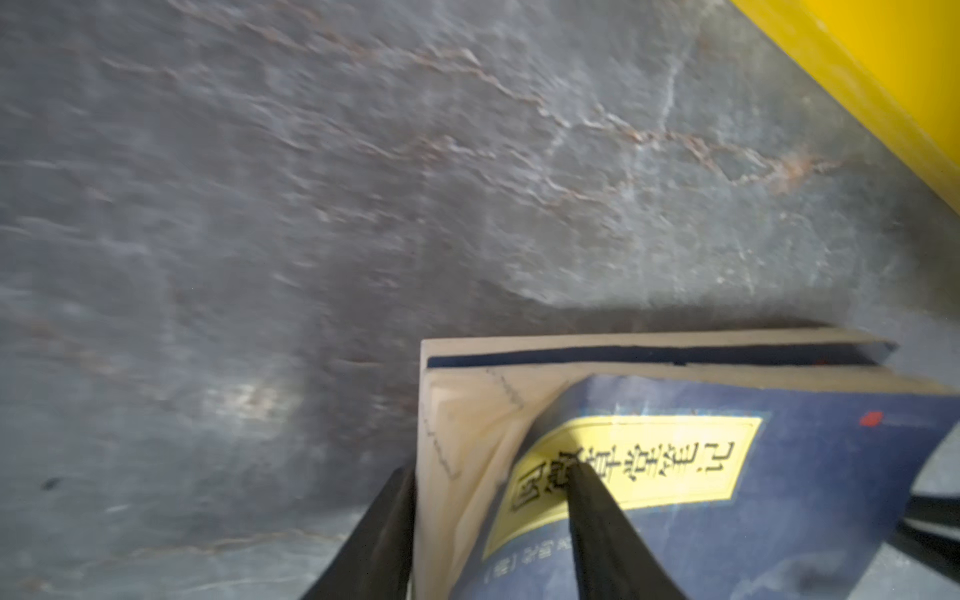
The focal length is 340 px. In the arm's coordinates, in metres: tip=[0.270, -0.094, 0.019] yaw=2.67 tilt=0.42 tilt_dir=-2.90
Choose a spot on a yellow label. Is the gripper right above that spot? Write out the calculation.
Yellow label: pixel (661, 461)
Where the gripper would land: (482, 491)
Error right in the image ≈ 0.055 m
Error up in the image ≈ 0.003 m
Image right, in the arm's axes = (cos(yaw), sin(yaw)) = (cos(2.67), sin(2.67)) = (-0.891, 0.454)
Image up, in the arm's axes = (-sin(yaw), cos(yaw)) = (-0.454, -0.891)
Move = error right × image right + error up × image up = 0.055 × (-0.891, 0.454) + 0.003 × (-0.454, -0.891) = (-0.050, 0.022) m
Target = tip + move = (0.270, -0.094) + (-0.050, 0.022) = (0.220, -0.072) m
Distance to move = √((-0.050)² + 0.022²) = 0.055 m
Lined up (within 0.02 m)? 0.055 ≥ 0.02, so no
